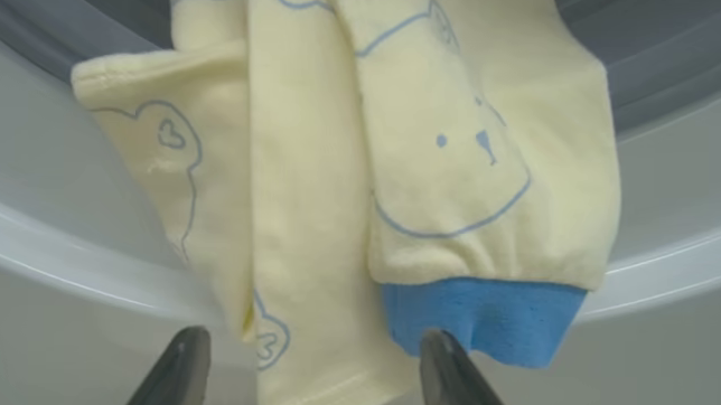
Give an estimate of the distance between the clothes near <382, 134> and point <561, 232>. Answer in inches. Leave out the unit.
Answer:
2.5
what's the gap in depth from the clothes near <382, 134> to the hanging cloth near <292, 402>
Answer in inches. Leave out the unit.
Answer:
1.0
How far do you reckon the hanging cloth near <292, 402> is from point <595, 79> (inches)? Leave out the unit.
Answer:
5.4
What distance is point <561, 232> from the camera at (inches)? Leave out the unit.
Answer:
6.6
